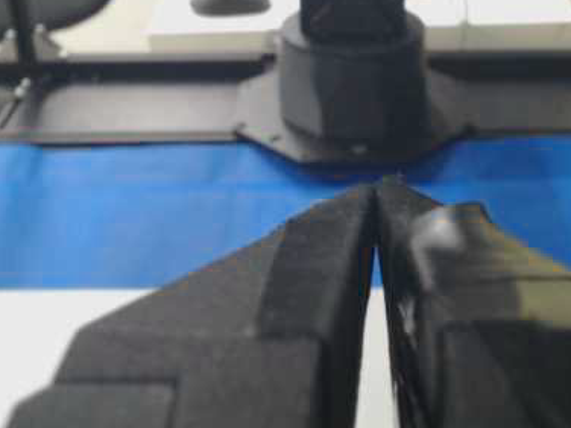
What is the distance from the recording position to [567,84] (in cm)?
77.3

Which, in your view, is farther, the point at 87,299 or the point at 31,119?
the point at 31,119

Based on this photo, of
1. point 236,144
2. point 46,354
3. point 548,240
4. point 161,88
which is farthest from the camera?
point 161,88

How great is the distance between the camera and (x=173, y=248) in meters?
0.598

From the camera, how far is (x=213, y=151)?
70.1cm

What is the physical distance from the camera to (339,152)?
662 millimetres

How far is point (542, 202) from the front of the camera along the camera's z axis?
24.42 inches

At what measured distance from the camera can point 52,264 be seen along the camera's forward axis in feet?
1.931

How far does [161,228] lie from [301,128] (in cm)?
13.0

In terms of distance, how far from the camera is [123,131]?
73.2cm

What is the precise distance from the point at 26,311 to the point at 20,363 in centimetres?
4.4

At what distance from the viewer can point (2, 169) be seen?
2.275ft

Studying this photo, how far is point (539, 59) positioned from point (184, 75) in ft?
0.957

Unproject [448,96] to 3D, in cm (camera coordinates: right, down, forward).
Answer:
(12.3, -8.9, 73.7)

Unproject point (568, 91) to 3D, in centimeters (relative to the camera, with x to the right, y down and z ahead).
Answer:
(22.2, -9.6, 76.2)

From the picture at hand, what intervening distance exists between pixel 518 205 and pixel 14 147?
0.358m

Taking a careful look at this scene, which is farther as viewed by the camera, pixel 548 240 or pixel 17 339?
pixel 548 240

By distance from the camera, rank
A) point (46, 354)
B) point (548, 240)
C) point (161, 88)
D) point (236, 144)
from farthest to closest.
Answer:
point (161, 88) > point (236, 144) > point (548, 240) > point (46, 354)

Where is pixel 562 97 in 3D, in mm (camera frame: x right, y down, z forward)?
(214, -90, 751)

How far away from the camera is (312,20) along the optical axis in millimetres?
628

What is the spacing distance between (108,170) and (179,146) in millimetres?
56

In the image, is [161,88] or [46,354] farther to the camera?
[161,88]

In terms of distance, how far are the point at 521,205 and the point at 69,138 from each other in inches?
12.83
